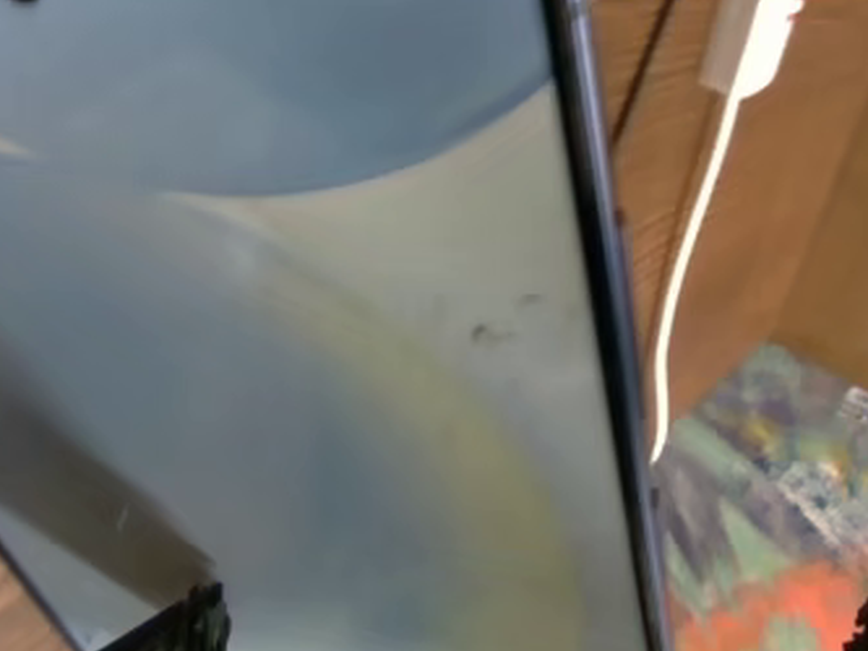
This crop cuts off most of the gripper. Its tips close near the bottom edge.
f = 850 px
(1) For alignment with the phone, what lateral step should the arm take? Measure in m.
Solution: Left by 0.018 metres
(2) Determine the vertical component, in the gripper camera image, of the phone's offset from the gripper's pointing line.
[A] down by 0.046 metres [B] up by 0.046 metres
Solution: [B] up by 0.046 metres
